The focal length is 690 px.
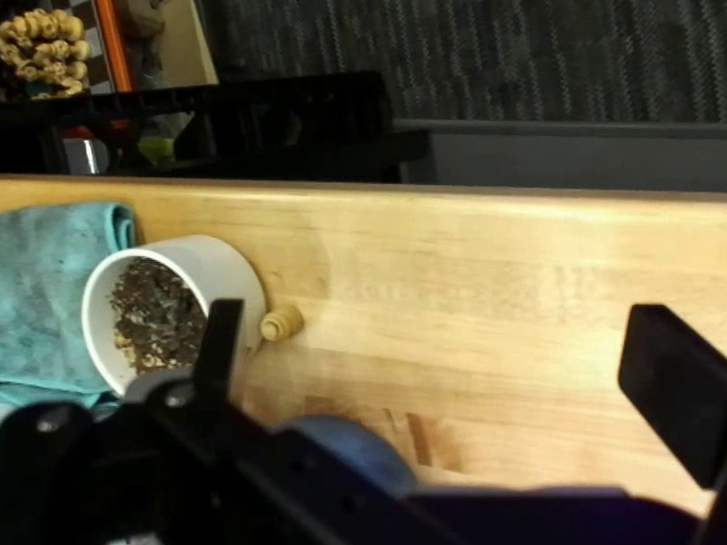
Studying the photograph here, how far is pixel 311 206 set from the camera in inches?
13.50

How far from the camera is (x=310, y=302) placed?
1.166 feet

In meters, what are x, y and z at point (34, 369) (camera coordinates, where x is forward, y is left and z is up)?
(0.426, 0.209, -0.062)

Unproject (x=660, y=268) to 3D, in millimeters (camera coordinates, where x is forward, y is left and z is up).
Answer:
(287, -118, 2)

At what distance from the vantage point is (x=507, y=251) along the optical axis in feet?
1.01

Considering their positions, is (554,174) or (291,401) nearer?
(291,401)

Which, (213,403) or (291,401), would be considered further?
(291,401)

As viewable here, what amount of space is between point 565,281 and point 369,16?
110.9cm

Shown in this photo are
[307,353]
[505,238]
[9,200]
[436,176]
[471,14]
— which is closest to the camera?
[505,238]

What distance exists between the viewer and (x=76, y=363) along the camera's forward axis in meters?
0.40

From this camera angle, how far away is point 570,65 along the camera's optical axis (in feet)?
3.93

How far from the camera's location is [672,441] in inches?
5.70

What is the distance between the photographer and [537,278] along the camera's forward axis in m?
0.31

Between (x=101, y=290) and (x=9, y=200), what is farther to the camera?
(x=9, y=200)

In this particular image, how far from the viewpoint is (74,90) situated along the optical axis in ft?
3.44

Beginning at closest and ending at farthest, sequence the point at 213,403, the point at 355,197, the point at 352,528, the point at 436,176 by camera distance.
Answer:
the point at 352,528
the point at 213,403
the point at 355,197
the point at 436,176

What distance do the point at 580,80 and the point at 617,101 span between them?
0.07 m

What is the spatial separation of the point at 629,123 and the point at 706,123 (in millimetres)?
113

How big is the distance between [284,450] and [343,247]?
0.823 feet

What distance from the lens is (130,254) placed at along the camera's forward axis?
0.33m

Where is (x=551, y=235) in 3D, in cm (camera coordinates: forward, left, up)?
(30.0, -7.9, 1.6)

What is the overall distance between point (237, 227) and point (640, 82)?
100.3cm

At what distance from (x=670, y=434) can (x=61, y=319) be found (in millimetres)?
341
